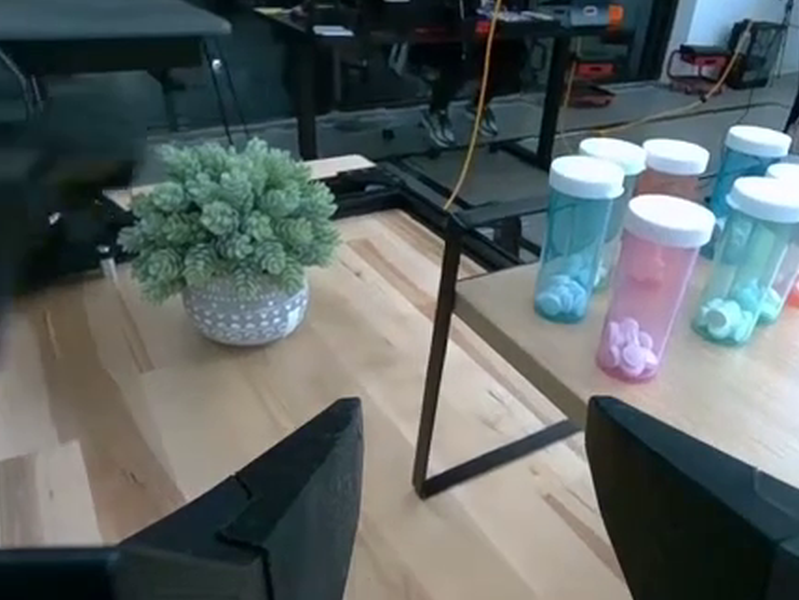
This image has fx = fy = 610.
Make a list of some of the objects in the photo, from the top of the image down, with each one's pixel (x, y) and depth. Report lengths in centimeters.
- pink pill bottle: [677, 168]; 24.2 cm
- green potted plant: [233, 233]; 38.9 cm
- pink pill bottle: [663, 237]; 18.0 cm

